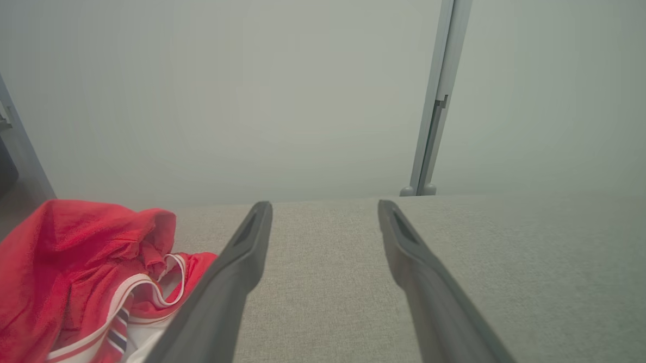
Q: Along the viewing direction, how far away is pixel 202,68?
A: about 0.588 metres
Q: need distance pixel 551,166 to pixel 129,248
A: about 1.067 metres
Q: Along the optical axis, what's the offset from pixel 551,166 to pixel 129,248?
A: about -0.586 metres
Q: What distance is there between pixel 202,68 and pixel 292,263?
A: about 0.492 metres
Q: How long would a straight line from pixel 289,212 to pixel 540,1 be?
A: about 0.757 metres
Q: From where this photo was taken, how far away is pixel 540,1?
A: about 0.599 metres
